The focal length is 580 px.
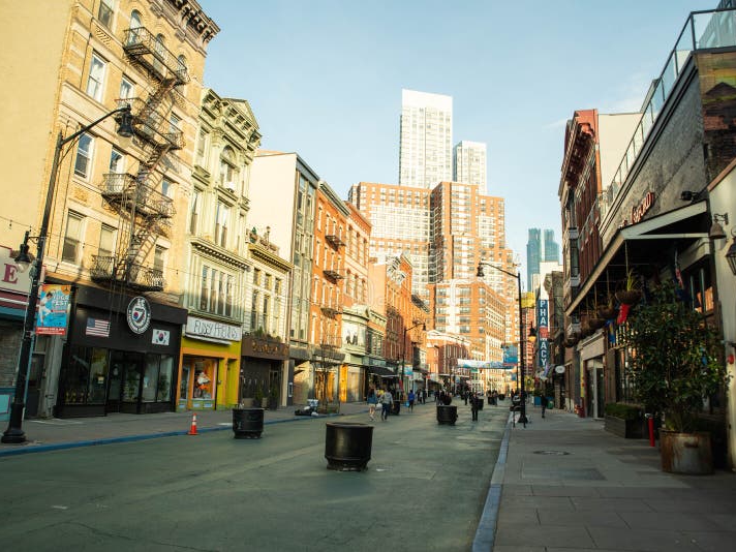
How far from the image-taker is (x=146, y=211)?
2753cm

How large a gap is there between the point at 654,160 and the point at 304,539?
17059 mm

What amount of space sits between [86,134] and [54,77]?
2.63 m

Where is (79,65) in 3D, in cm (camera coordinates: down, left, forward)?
(-875, 1202, 2421)

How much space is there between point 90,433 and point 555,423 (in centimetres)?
2364

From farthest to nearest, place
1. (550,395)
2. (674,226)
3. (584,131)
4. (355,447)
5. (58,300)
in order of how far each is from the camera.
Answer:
(550,395)
(584,131)
(58,300)
(674,226)
(355,447)

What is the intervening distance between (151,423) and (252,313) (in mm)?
16570

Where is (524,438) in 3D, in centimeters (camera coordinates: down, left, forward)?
(612, -589, 2162)

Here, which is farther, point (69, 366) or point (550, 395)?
point (550, 395)

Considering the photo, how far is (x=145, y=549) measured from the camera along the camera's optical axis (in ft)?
20.9

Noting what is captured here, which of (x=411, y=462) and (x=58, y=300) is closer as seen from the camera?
(x=411, y=462)

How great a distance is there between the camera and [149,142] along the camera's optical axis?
2809 cm

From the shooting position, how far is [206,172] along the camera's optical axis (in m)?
33.6

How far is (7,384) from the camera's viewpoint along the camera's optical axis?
2084cm

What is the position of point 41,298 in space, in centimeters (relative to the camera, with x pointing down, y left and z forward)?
(79, 1157, 2065)

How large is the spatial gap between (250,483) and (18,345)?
49.5ft

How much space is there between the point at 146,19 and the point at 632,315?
86.3 ft

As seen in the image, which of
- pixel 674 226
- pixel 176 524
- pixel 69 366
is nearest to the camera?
pixel 176 524

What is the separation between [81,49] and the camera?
958 inches

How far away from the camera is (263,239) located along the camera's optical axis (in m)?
41.1

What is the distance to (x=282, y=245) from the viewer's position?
148 feet

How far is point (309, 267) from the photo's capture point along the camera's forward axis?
49.2 metres

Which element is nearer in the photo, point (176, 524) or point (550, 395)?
point (176, 524)
